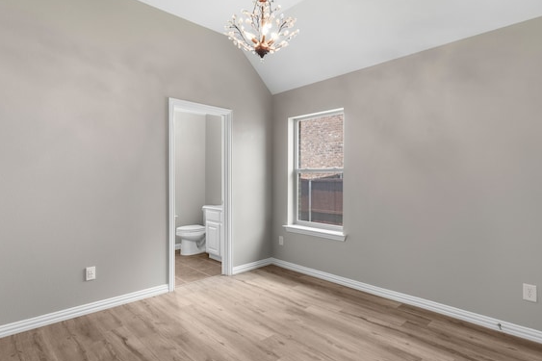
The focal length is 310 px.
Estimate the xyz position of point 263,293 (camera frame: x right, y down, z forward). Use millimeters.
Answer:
(-88, 1257, 3501)

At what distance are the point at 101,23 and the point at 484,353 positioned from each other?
4.29m

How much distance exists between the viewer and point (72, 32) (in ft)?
9.23

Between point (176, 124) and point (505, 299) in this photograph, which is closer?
point (505, 299)

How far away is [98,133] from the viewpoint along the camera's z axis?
2.98 metres

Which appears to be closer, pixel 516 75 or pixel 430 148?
pixel 516 75

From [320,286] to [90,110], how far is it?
10.1 ft

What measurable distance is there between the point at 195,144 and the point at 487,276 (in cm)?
485

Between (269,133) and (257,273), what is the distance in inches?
77.6

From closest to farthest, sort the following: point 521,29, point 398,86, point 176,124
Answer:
point 521,29 < point 398,86 < point 176,124

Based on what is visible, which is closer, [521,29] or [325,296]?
[521,29]

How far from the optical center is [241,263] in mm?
4244

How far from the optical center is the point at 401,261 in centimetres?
327

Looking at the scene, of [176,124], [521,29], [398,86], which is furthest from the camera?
[176,124]

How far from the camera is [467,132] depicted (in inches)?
111

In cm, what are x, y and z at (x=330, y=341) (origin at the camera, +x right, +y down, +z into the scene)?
(47, 127, 249)

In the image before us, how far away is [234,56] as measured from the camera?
4.07m

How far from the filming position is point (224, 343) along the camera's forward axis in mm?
2444

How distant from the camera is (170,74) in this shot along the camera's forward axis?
3.47 metres

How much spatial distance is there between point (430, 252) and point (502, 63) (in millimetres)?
1773

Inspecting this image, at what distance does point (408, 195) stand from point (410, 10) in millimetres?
1726

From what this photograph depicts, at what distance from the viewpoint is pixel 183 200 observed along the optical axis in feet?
18.9

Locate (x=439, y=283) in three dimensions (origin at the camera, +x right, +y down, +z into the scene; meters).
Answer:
(1.60, 0.98, 3.01)
